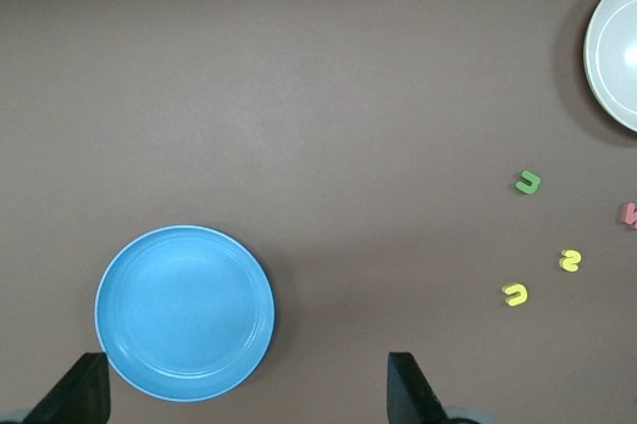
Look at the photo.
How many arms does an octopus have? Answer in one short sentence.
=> An octopus has eight arms.
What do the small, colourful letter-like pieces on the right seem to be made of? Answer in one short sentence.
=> They seem to be made of plastic.
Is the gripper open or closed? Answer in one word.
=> Open
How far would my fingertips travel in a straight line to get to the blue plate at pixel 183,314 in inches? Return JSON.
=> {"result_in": 15.7}
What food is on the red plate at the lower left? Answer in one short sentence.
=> The plate at the lower left is blue, not red, and it's empty.
